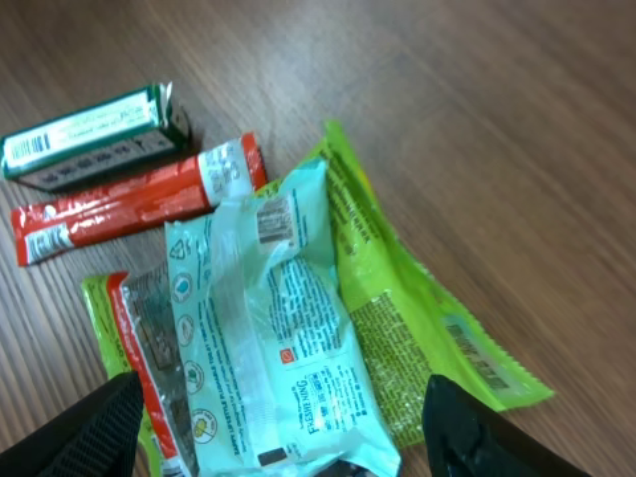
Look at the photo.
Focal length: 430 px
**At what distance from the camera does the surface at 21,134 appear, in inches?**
8.4 inches

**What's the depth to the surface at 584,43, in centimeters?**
22.1 centimeters

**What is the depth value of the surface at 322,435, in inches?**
6.1 inches

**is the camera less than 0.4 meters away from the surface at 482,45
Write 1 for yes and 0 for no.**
1

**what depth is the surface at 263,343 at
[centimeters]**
16.6 centimeters

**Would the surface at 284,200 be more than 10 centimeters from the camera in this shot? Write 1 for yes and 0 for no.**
1

